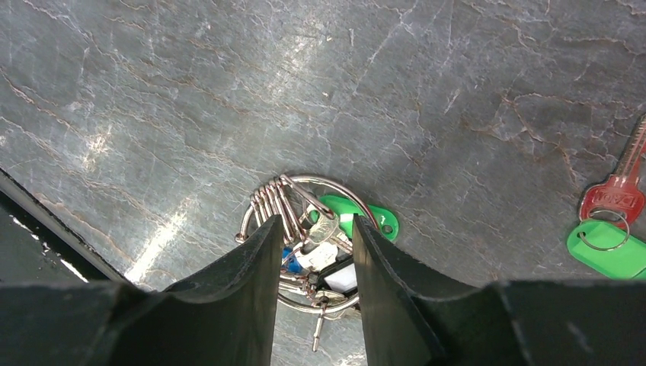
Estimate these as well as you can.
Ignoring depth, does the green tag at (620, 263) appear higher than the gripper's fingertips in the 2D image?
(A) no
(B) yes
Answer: A
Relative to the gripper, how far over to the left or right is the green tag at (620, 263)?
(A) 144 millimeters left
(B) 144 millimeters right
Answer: B
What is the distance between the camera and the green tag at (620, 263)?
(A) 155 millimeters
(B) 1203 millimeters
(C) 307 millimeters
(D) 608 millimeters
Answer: A
